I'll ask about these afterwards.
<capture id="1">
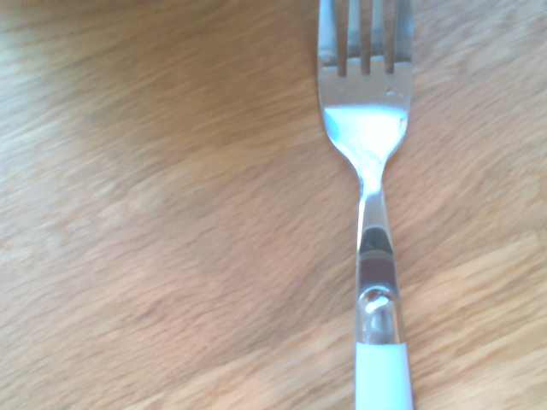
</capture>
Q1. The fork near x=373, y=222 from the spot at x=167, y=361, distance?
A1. Approximately 7.5 cm

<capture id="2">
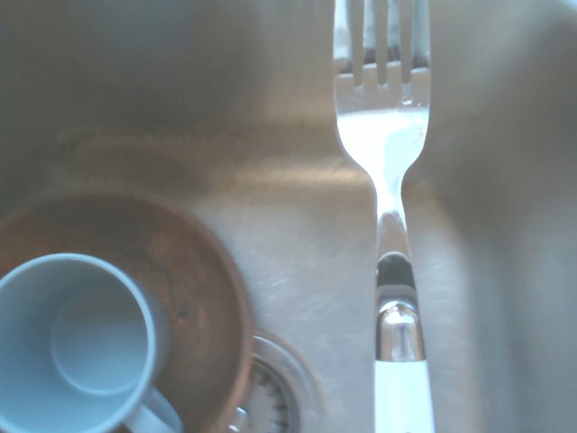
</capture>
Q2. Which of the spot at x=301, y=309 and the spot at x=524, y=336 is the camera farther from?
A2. The spot at x=301, y=309

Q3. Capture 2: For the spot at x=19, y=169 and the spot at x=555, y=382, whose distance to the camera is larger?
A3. The spot at x=19, y=169

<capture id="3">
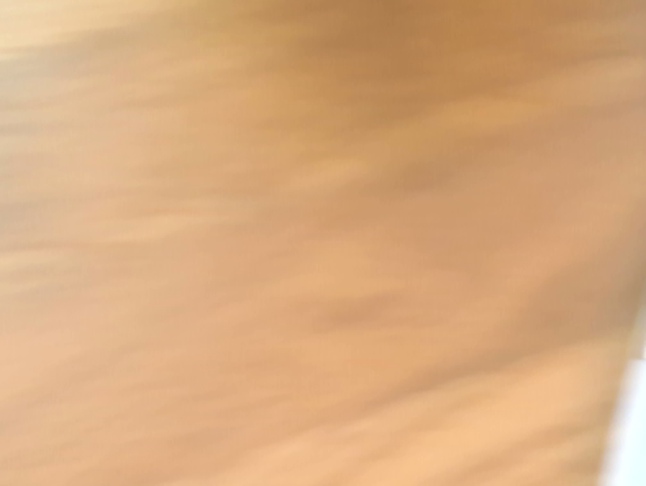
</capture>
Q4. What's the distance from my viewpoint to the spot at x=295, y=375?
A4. Approximately 21.8 cm

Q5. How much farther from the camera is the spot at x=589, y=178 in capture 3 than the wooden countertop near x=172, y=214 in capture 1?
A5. 6.4 cm

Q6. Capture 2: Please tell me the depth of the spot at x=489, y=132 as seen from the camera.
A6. Approximately 30.9 cm

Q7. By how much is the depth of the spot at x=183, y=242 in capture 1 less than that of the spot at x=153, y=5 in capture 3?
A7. 6.5 cm

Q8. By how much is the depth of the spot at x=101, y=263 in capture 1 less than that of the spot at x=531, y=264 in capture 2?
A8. 14.3 cm

